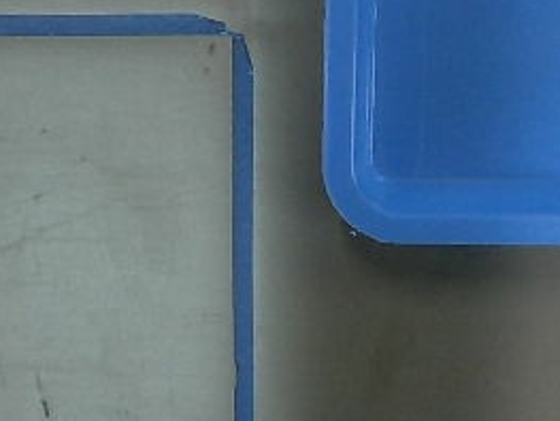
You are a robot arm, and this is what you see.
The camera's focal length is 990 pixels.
Input: Checking: how far is the point at [282, 275] from my camera right now?
Output: Around 49.5 cm
Input: Can you tell if the point at [171, 251] is more than 30 cm away from the camera?
Output: Yes
Input: camera to the point at [222, 205] distance pls
Output: Around 48.6 cm
Input: How far into the scene is the point at [248, 1], counting from the camera?
Output: Around 46.4 cm
